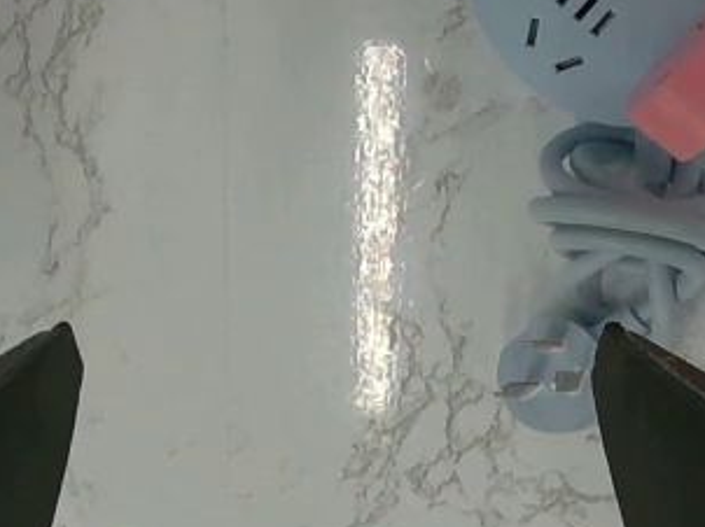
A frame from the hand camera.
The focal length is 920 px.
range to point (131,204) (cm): 35.4
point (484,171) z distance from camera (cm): 30.1
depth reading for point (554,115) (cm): 28.9
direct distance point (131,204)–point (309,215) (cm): 7.5
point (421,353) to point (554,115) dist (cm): 9.6
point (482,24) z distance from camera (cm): 26.1
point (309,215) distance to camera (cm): 32.9
